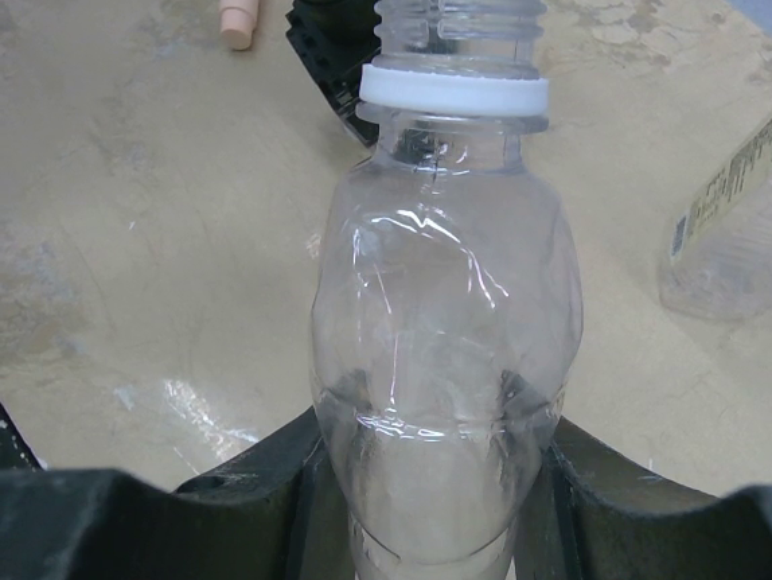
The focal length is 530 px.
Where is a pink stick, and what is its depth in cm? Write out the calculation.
Position in the image: (240, 16)
Opposite edges: (221, 20), (257, 20)
Size in the image = 257 - 221 = 36 px
Physical size ≈ 3.0 cm
Distance = focal length × physical size / size in the image = 530 × 3.0 / 36 = 44.2 cm
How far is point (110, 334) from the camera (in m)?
0.387
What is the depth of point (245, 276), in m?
0.404
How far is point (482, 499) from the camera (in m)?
0.085
